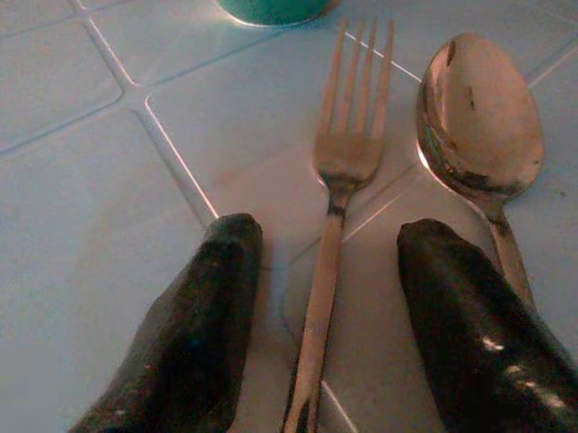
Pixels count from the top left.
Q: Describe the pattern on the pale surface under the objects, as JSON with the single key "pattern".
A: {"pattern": "tile-like grid of lines"}
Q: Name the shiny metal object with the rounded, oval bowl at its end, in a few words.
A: a metal spoon
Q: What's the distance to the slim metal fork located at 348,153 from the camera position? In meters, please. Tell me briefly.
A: In camera coordinates, the slim metal fork located at 348,153 has a depth of 0.124m.
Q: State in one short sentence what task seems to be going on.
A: The gripper seems to be reaching to pick up cutlery.
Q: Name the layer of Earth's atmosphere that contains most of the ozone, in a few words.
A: the stratosphere
